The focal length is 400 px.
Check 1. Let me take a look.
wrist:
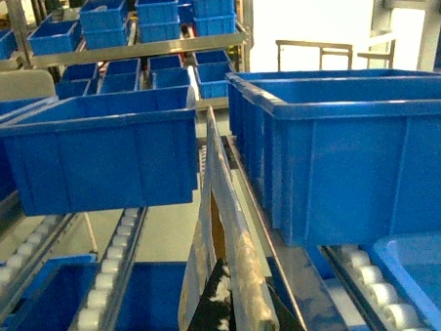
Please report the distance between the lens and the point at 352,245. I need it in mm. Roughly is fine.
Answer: Looks like 515 mm.
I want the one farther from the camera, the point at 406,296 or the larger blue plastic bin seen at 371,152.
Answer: It's the larger blue plastic bin seen at 371,152.
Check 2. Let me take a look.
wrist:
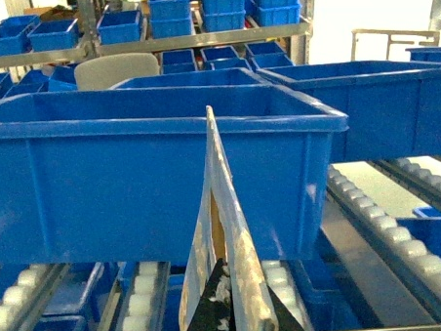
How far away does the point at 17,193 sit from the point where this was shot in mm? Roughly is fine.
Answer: The point at 17,193 sits about 430 mm away.
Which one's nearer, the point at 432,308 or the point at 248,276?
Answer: That's the point at 248,276.
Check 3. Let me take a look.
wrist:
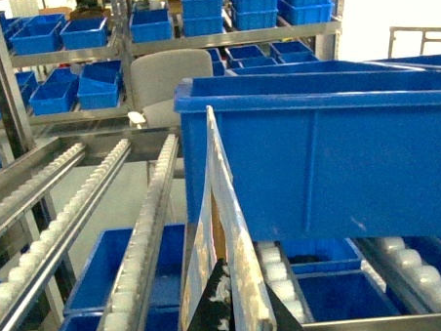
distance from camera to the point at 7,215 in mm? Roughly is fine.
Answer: Looks like 730 mm.
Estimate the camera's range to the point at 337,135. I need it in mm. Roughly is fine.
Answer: 447 mm, roughly.
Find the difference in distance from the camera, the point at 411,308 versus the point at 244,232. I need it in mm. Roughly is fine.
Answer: It's 336 mm deeper.
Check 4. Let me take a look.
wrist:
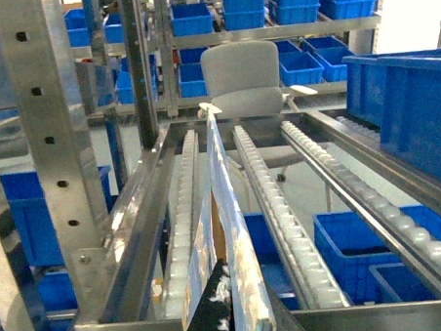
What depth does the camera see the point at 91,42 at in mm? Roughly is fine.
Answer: It's about 981 mm away.
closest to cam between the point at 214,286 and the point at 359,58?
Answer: The point at 214,286.
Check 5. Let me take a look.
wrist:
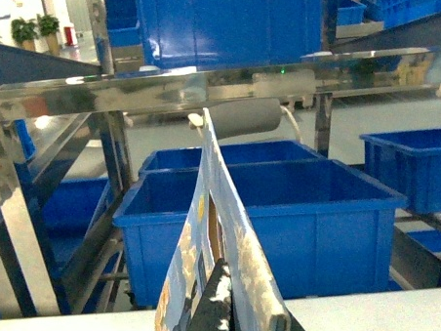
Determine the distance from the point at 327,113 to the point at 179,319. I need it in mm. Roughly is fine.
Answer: 1108 mm
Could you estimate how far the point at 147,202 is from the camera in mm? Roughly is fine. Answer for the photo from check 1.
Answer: The point at 147,202 sits about 696 mm away.
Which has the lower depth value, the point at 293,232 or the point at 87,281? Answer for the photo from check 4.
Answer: The point at 87,281 sits closer.
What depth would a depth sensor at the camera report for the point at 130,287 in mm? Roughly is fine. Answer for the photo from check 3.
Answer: Looks like 446 mm.
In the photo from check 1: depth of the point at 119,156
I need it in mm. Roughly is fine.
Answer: The depth is 660 mm.
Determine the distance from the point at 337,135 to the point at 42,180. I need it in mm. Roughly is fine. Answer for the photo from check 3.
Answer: 698 mm
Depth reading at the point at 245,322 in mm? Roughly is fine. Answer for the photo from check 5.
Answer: It's 75 mm away.
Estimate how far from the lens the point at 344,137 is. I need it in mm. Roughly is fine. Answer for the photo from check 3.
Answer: Its depth is about 449 mm.
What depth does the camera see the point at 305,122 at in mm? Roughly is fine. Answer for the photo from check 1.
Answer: Approximately 423 mm.
